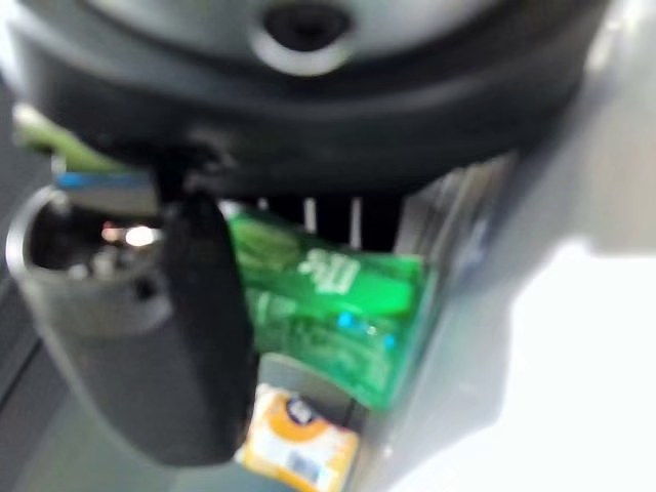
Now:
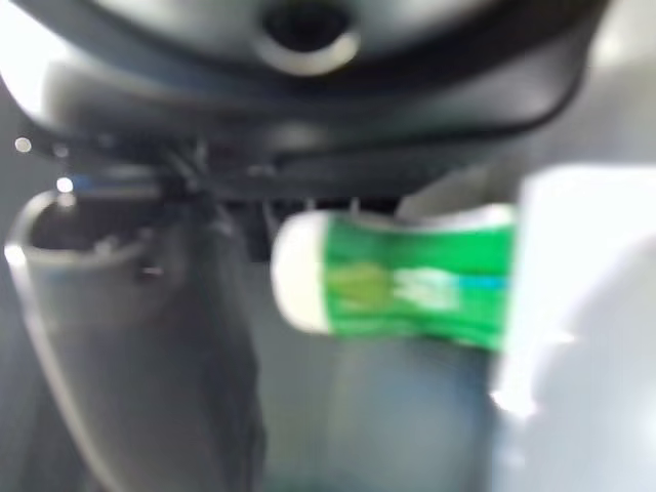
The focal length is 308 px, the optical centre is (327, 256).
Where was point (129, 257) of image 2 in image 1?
moved
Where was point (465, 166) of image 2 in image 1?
on the gripper
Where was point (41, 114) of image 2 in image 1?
moved
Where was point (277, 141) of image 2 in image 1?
moved
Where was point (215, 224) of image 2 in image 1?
moved
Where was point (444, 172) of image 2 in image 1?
on the gripper
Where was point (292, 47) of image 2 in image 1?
on the gripper
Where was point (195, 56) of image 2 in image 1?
on the gripper
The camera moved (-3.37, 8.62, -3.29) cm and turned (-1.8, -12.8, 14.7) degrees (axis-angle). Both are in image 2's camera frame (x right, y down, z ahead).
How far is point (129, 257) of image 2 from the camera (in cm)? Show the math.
Match in image 1: it moved, so can't triangulate
Estimated depth ~ 5.1 cm
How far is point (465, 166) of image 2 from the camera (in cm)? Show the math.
Match in image 1: it moves with the camera, so can't triangulate
Estimated depth ~ 5.8 cm
